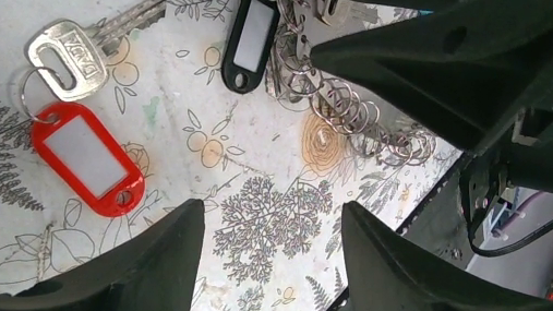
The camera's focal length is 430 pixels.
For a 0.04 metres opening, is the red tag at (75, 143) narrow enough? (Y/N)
Y
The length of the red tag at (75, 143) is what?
In real life, the red tag at (75, 143) is about 4.7 centimetres long.
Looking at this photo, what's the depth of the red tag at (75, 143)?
Seen from the camera, the red tag at (75, 143) lies at a depth of 14.3 centimetres.
